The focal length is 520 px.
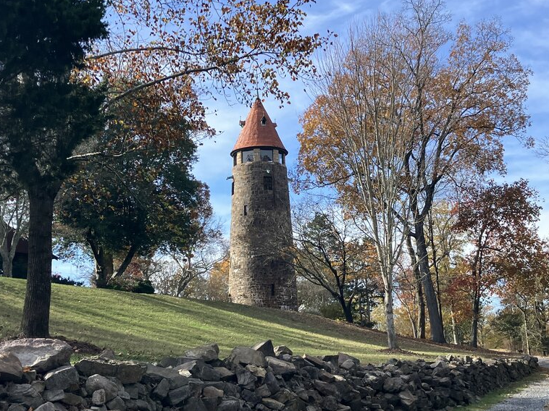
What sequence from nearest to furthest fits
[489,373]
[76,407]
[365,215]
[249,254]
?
[76,407], [489,373], [365,215], [249,254]

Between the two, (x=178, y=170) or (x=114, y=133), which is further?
(x=178, y=170)

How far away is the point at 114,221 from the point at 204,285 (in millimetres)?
21920

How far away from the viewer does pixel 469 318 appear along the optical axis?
36830 mm

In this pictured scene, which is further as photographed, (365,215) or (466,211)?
(466,211)

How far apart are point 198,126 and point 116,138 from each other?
98.7 inches

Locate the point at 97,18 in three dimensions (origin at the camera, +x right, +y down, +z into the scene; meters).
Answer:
(-3.14, -3.31, 9.28)

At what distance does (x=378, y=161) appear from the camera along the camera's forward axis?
17.4 m

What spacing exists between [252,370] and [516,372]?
531 inches

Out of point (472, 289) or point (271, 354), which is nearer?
point (271, 354)

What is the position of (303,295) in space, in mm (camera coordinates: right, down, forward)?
(2434, 7673, 44534)

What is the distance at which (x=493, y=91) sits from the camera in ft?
79.0

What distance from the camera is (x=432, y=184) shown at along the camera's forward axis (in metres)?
24.1

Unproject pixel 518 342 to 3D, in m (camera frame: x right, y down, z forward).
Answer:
(24.43, 13.72, 52.32)

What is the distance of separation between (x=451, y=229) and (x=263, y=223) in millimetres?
10559

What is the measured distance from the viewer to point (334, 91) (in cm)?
1713

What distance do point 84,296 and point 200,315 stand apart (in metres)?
4.44

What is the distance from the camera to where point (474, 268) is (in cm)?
2797

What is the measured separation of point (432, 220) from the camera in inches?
1223

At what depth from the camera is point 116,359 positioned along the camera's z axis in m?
6.25

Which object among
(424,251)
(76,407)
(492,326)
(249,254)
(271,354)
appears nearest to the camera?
(76,407)

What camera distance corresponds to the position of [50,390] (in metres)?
5.20

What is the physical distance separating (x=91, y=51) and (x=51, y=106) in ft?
7.50
